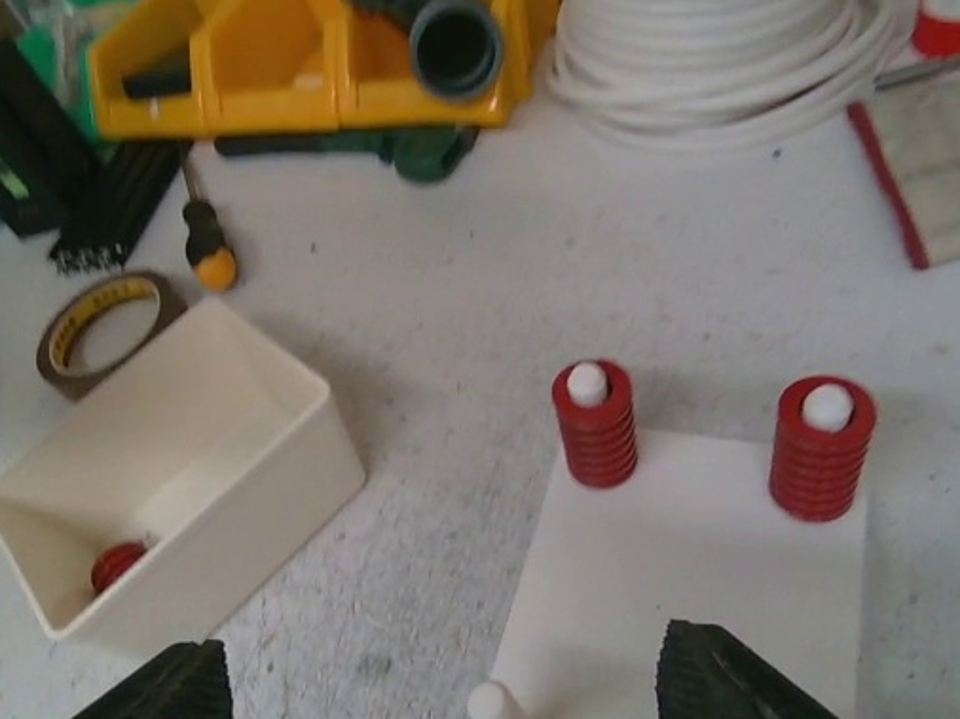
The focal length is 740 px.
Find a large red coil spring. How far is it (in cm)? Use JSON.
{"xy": [600, 431], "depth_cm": 26.9}
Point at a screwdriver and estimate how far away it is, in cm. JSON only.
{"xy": [211, 257], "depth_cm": 47.1}
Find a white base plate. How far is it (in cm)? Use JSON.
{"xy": [687, 541], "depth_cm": 29.6}
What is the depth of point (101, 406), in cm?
35.5
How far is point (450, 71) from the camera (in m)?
0.46
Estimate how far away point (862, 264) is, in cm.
35.2
